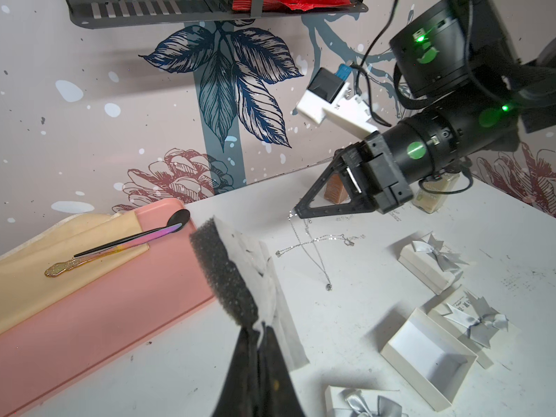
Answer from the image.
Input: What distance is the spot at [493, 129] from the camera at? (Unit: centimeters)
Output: 21.7 cm
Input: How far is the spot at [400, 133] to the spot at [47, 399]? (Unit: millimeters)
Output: 473 mm
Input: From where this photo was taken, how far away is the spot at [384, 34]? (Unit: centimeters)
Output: 59.6 cm
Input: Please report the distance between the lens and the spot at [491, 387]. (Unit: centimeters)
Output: 30.9 cm
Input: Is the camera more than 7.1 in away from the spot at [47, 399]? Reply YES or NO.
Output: YES
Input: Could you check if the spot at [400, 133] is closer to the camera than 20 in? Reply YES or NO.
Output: YES
